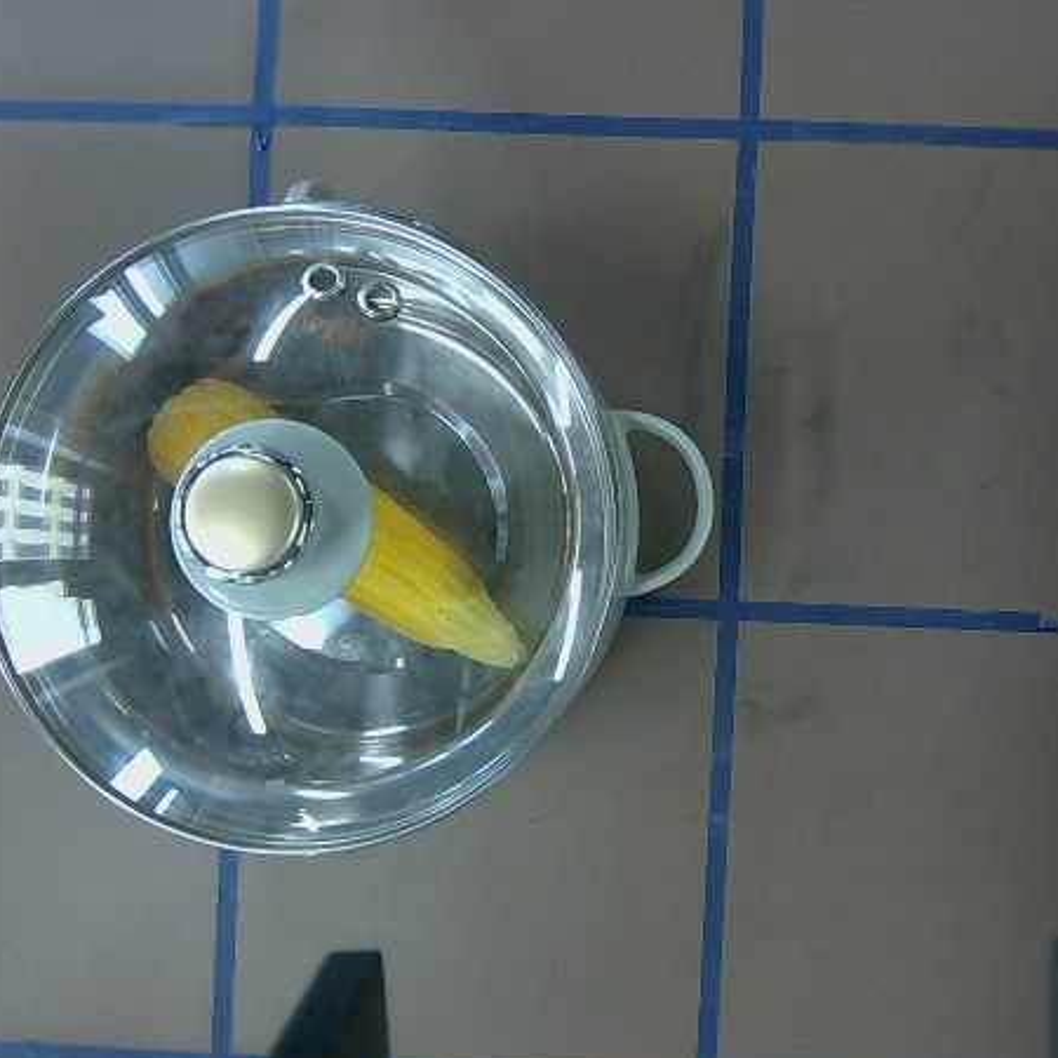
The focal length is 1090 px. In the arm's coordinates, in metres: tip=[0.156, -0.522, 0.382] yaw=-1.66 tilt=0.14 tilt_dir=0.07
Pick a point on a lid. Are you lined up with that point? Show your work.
Lid: at (186, 640)
Where the gripper would land: (674, 713)
Gap right in the image: about -0.213 m
Gap up in the image: about 0.042 m
Image right, in the arm's axes = (cos(yaw), sin(yaw)) = (cos(-1.66), sin(-1.66)) = (-0.089, -0.996)
Image up, in the arm's axes = (-sin(yaw), cos(yaw)) = (0.996, -0.089)
Move = gap right * image right + gap up * image up = -0.213 * (-0.089, -0.996) + 0.042 * (0.996, -0.089) = (0.061, 0.208) m
Goal = tip + move = (0.156, -0.522) + (0.061, 0.208) = (0.217, -0.314) m
Length of the move = sqrt(0.061^2 + 0.208^2) = 0.217 m
Lined up (within 0.02 m)? 0.217 >= 0.02, so no
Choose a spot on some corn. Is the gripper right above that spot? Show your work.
Corn: at (417, 586)
Where the gripper would land: (674, 713)
Gap right in the image: about -0.107 m
Gap up in the image: about 0.064 m
Image right, in the arm's axes = (cos(yaw), sin(yaw)) = (cos(-1.66), sin(-1.66)) = (-0.089, -0.996)
Image up, in the arm's axes = (-sin(yaw), cos(yaw)) = (0.996, -0.089)
Move = gap right * image right + gap up * image up = -0.107 * (-0.089, -0.996) + 0.064 * (0.996, -0.089) = (0.073, 0.101) m
Goal = tip + move = (0.156, -0.522) + (0.073, 0.101) = (0.229, -0.421) m
Length of the move = sqrt(0.073^2 + 0.101^2) = 0.125 m
Lined up (within 0.02 m)? 0.125 >= 0.02, so no
